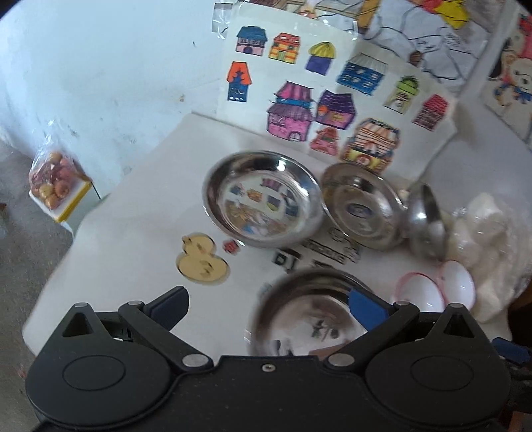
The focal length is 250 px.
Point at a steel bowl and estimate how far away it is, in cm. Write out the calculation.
Pixel: (263, 198)
Edges: (203, 205), (321, 194)
Size in pixels = √((321 − 203)² + (205 − 194)²) = 119 px
Actual size ≈ 16.5 cm
Depth = focal length × actual size / size in pixels = 250 × 16.5 / 119 = 34.7 cm
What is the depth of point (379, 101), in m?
0.305
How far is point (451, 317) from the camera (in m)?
0.068
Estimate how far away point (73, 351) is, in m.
0.048
